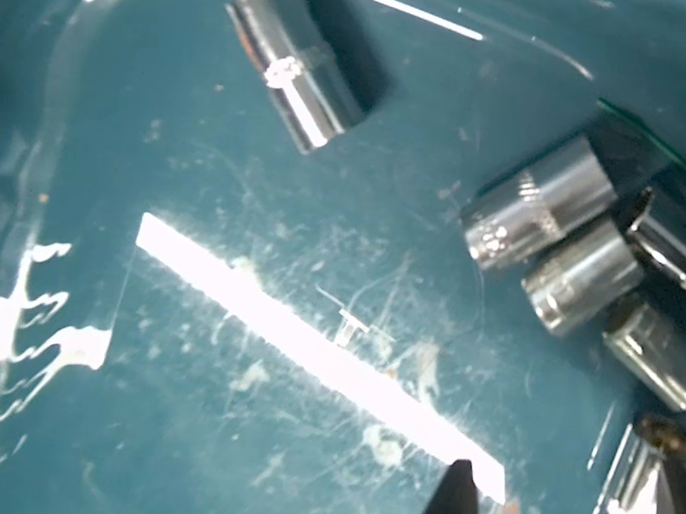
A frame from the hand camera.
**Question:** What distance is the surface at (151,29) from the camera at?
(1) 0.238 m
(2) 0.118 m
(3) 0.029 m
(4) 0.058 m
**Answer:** (2) 0.118 m

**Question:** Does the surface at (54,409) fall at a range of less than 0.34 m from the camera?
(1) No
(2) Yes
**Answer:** (2) Yes

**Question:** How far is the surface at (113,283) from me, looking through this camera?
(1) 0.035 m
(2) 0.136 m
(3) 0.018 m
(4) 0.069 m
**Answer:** (2) 0.136 m

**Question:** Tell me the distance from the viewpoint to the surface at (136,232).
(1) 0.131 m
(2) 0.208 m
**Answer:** (1) 0.131 m

